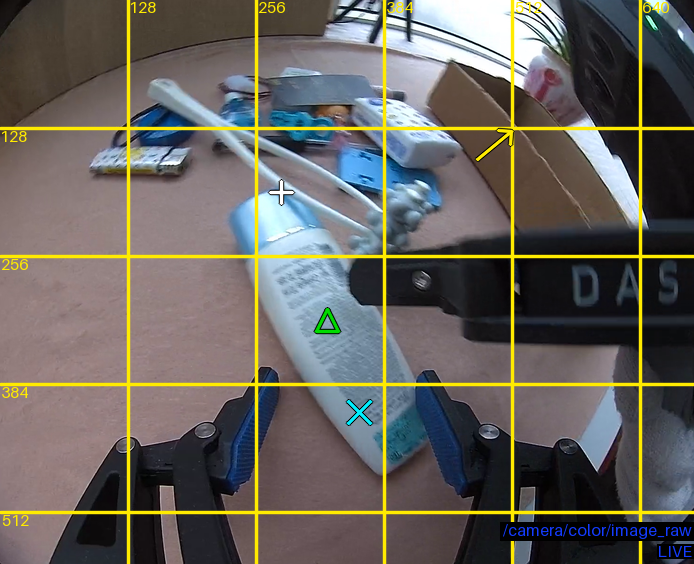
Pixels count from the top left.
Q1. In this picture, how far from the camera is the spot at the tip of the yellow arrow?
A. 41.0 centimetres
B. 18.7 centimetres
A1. B

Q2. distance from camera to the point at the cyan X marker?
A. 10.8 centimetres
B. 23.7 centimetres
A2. A

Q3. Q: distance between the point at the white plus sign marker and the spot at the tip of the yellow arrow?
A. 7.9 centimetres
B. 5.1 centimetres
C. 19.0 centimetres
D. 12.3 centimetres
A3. C

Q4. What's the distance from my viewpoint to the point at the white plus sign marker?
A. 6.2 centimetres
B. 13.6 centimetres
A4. B

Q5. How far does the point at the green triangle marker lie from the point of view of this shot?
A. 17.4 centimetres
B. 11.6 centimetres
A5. B

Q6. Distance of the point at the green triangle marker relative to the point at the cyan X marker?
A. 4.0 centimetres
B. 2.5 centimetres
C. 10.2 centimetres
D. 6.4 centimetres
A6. A

